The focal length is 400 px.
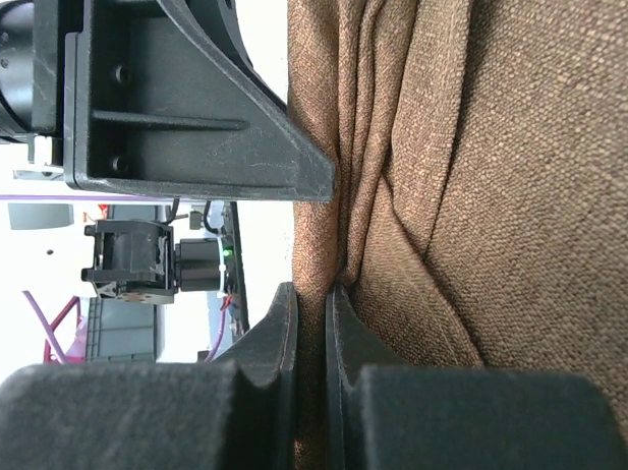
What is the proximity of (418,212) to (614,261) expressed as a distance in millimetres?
58

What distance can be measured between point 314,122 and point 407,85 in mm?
32

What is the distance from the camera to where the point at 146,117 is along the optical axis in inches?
5.11

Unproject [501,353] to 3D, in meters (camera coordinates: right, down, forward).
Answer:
(0.045, 0.028, 0.094)

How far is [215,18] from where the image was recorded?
0.161 m

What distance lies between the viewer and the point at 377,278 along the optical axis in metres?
0.136

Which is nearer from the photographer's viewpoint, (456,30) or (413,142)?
(456,30)

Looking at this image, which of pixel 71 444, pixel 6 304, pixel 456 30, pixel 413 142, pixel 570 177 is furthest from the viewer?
pixel 6 304

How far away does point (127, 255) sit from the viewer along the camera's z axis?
0.401 metres

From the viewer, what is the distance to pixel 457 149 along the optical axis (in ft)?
0.354

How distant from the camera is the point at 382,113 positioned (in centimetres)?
13.2

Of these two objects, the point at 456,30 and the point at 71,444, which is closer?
the point at 71,444

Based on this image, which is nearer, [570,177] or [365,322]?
[570,177]

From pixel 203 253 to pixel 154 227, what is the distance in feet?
0.191

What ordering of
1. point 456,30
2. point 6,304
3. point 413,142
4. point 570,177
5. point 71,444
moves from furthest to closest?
point 6,304
point 413,142
point 456,30
point 570,177
point 71,444

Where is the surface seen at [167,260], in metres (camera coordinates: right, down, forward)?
(-0.157, 0.028, 0.428)

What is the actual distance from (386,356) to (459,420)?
2.05 inches

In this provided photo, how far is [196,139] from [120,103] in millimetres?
29

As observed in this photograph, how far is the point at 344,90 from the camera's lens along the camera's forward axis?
0.422 feet

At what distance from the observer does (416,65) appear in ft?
0.397

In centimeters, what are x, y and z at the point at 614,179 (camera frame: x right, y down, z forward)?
(5.2, -1.0, 6.8)

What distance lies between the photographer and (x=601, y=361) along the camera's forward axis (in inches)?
2.77

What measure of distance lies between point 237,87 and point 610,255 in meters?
0.112
